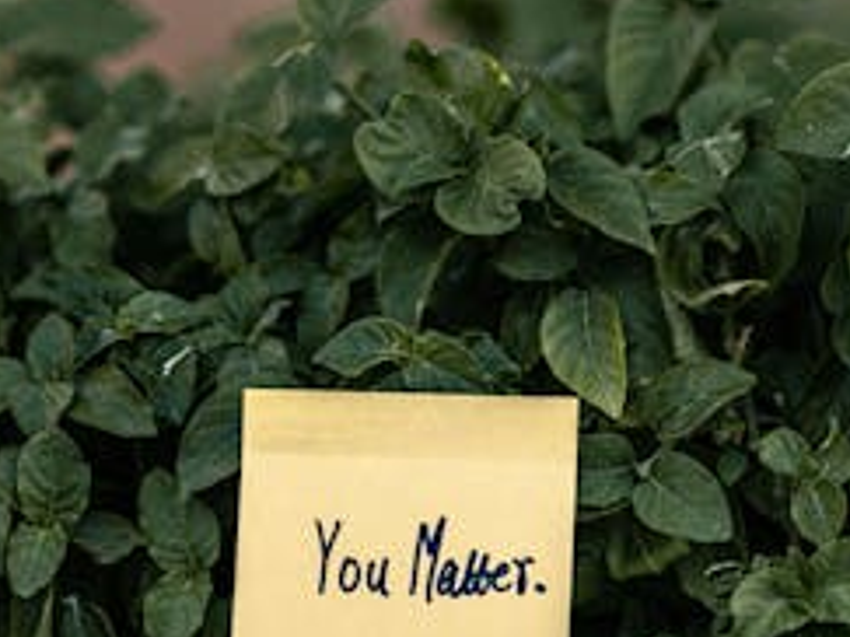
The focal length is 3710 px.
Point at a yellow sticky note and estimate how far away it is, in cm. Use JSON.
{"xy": [404, 554], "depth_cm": 85.4}
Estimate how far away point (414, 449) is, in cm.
85.3
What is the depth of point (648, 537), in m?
0.849
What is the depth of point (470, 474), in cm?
84.5
